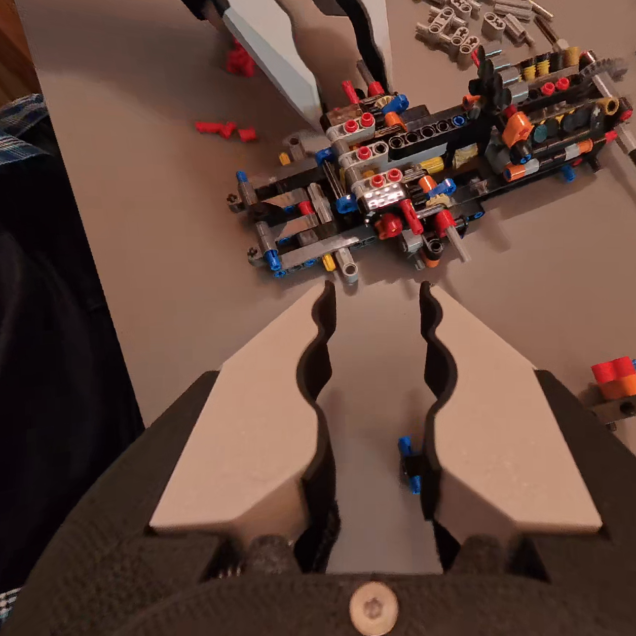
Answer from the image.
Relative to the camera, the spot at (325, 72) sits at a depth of 25 centimetres.
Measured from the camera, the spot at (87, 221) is 24 centimetres away.
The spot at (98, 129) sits 26 centimetres from the camera.
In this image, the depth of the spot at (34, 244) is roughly 24 centimetres.
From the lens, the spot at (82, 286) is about 24 centimetres away.
